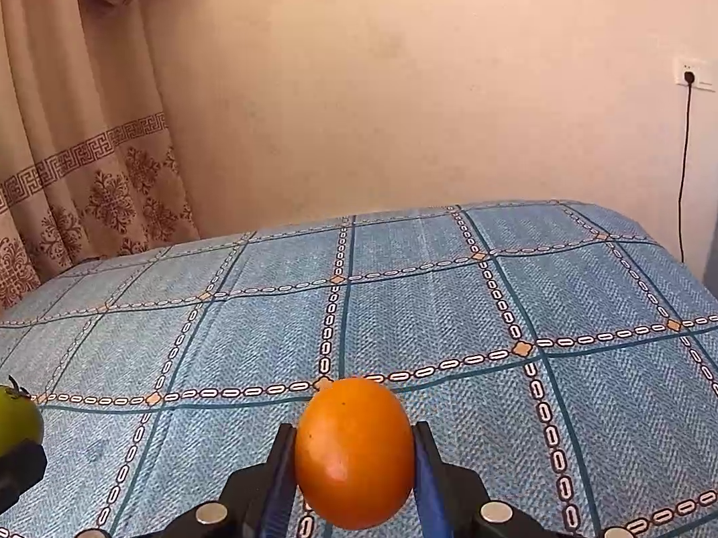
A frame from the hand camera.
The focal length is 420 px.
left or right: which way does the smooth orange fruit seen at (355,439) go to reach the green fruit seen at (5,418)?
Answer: left
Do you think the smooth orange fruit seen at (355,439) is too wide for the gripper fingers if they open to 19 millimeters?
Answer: Yes.
